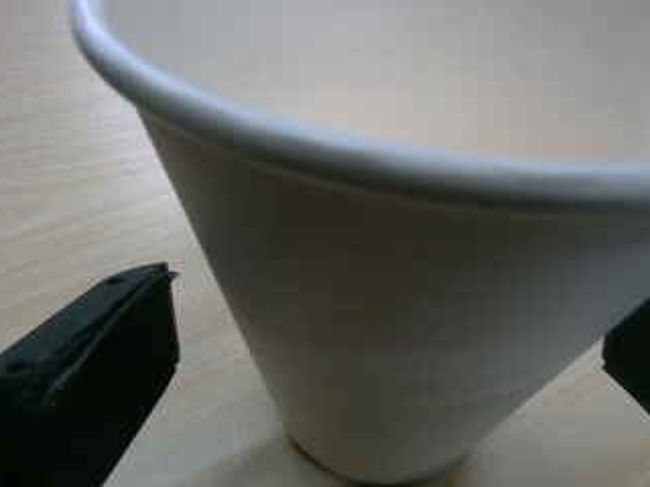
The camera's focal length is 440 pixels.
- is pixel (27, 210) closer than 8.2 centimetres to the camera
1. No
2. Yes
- 1.
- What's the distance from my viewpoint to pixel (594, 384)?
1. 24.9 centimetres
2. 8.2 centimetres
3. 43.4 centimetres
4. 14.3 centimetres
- 4.
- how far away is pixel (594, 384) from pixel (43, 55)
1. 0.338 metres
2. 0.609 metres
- 1.
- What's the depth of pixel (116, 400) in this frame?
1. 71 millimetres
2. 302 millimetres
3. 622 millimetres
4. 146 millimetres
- 1.
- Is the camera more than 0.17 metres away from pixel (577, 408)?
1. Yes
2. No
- 2.
